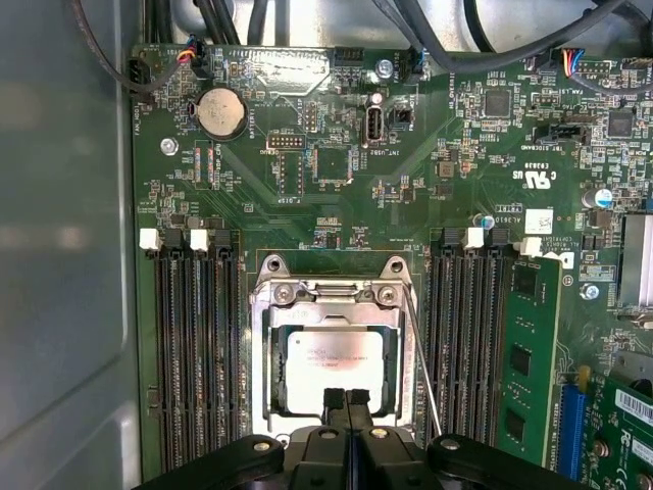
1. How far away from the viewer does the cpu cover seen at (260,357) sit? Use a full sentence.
The camera depth at the cpu cover seen at (260,357) is 18.5 centimetres.
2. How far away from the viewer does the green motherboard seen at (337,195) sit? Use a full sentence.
The camera depth at the green motherboard seen at (337,195) is 18.2 centimetres.
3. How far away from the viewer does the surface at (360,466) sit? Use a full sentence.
The camera depth at the surface at (360,466) is 11.0 centimetres.
